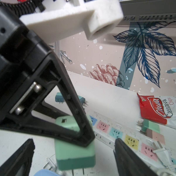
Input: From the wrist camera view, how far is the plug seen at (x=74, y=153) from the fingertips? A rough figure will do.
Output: 1 cm.
